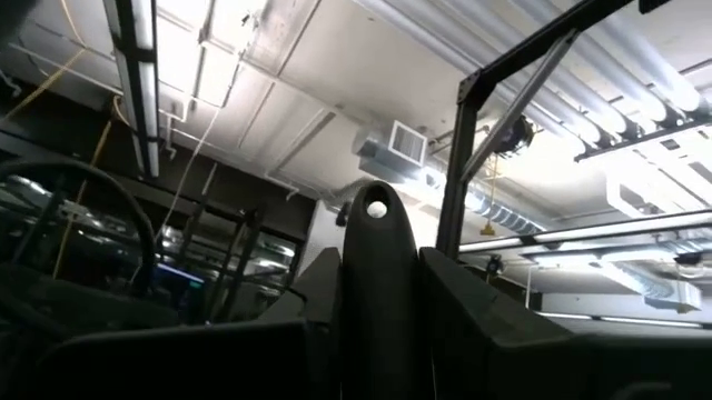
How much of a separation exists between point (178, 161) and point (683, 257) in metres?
5.700

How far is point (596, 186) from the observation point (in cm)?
310.5

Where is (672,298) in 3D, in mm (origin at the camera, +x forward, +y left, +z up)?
(4286, -3782, -1144)

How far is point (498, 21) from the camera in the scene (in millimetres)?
1527

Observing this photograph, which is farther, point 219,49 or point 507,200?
point 507,200

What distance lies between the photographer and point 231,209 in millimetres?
4810

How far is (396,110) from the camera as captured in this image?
3.053 meters

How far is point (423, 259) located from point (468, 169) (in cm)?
61.8

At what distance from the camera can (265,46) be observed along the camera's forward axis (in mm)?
2727

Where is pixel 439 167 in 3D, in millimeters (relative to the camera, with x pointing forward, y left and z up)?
(3405, -771, 342)

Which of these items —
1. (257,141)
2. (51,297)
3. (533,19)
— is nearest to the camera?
(51,297)

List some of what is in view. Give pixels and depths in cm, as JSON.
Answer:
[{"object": "black utensil", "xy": [376, 256], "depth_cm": 10.4}]

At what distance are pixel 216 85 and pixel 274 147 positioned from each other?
3.416ft

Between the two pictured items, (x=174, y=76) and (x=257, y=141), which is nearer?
(x=174, y=76)

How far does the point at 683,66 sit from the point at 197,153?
190.23 inches

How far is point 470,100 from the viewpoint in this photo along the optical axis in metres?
0.740

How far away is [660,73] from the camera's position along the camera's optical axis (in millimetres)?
1585

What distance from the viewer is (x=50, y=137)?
3956 millimetres
